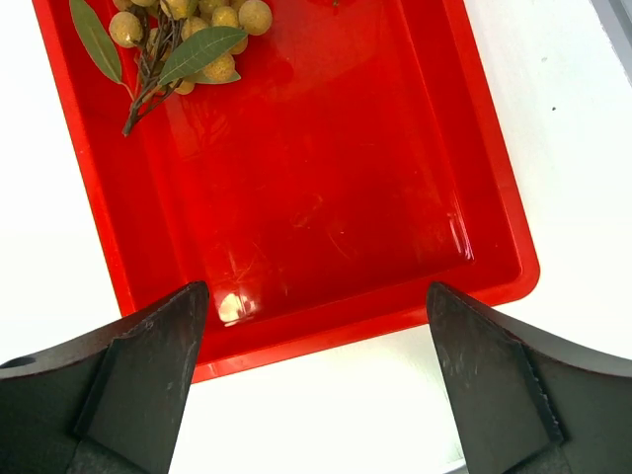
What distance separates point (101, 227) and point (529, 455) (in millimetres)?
292

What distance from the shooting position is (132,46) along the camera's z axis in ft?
0.987

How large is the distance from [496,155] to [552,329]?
0.170 meters

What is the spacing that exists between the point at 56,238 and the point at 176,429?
33.1 centimetres

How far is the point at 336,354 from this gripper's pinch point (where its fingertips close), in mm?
212

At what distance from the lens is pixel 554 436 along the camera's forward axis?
0.070 meters

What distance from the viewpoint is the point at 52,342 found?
0.372 metres

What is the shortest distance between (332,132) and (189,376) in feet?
0.838

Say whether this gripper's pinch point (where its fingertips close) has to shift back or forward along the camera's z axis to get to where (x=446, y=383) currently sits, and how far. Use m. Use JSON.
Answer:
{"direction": "back", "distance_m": 0.021}

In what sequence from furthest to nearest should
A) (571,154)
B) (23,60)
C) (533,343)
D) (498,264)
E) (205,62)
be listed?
(23,60), (571,154), (498,264), (205,62), (533,343)

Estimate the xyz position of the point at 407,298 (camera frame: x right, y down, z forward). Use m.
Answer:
(0.065, 0.043, 0.289)

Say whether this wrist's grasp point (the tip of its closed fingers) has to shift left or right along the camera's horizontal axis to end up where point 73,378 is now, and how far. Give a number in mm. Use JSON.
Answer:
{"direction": "left", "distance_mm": 43}

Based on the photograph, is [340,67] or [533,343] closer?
[533,343]

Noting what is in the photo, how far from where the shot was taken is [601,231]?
1.051ft

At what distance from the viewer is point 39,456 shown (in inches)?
2.54

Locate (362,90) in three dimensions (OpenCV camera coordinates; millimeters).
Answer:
(37, -130, 333)

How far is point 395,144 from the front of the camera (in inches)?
13.06

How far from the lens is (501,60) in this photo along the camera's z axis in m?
0.324

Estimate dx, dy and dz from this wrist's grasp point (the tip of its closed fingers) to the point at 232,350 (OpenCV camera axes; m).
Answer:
(-0.063, 0.061, 0.135)

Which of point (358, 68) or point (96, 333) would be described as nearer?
point (96, 333)

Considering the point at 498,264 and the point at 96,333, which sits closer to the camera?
the point at 96,333

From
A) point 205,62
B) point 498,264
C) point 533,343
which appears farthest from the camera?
point 498,264

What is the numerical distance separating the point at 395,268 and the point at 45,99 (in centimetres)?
36.6

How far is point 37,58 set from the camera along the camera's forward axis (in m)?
0.366

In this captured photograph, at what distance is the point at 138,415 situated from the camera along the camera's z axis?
9.4cm

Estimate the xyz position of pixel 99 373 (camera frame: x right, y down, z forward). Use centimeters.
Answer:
(-4.5, 2.7, 7.7)

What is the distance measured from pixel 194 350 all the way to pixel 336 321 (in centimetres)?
15.8
